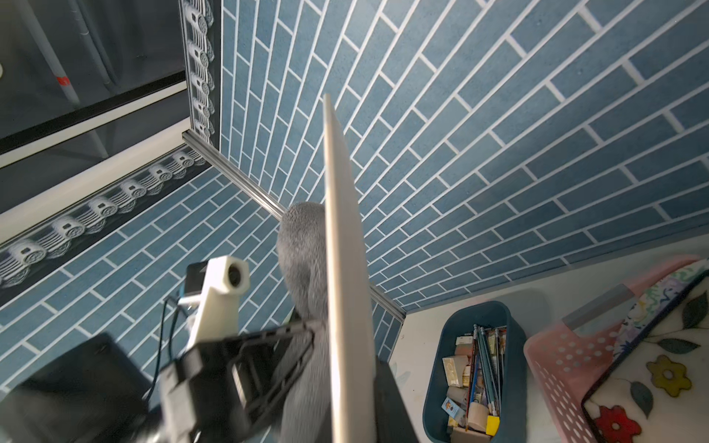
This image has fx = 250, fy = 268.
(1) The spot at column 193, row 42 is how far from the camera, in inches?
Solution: 22.6 in from the camera.
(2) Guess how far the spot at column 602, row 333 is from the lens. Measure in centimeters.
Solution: It's roughly 33.5 cm from the lens.
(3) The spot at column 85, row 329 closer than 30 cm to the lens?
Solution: No
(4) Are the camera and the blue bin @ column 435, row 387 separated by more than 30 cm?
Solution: Yes
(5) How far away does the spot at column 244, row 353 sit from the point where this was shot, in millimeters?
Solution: Roughly 179 mm from the viewpoint.
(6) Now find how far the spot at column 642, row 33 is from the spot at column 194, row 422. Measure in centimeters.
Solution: Just about 54.1 cm.
